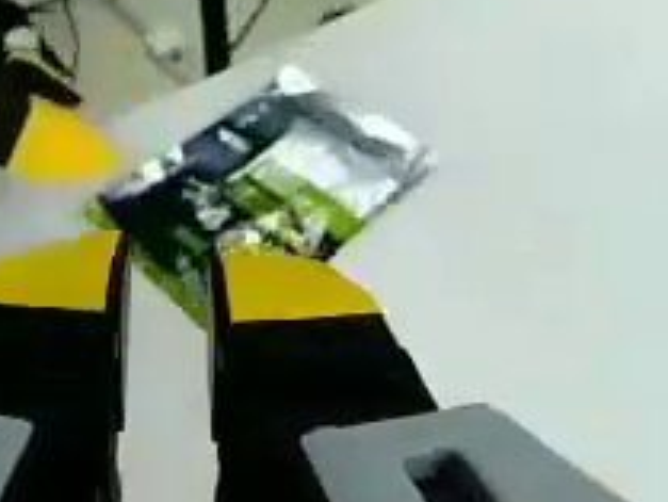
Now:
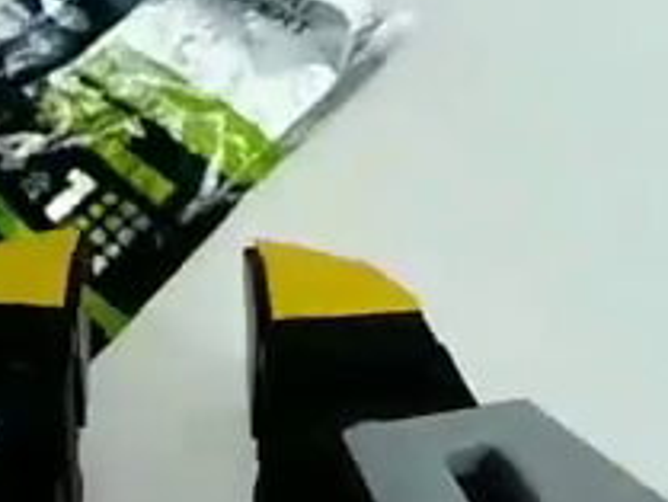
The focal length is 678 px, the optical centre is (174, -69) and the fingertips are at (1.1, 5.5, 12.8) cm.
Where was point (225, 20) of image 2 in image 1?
[332, 149]
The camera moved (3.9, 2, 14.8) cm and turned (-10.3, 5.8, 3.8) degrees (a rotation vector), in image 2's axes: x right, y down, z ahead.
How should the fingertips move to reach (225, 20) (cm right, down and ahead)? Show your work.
Same point in image 1: (332, 149)
Lens distortion: too large to triangulate
Estimated depth ~ 22.0 cm
Right of the camera = (x - centre x) * depth / focal length = (225 - 174) * 22.0 / 678 = 1.7 cm
Down from the camera = (y - centre y) * depth / focal length = (20 - (-69)) * 22.0 / 678 = 2.9 cm
From the fingertips = (right, down, depth) - fingertips = (1.7, 2.9, 22.0) - (1.1, 5.5, 12.8) = (0.6, -2.6, 9.2) cm
If I closed now, would that point be between the fingertips? no
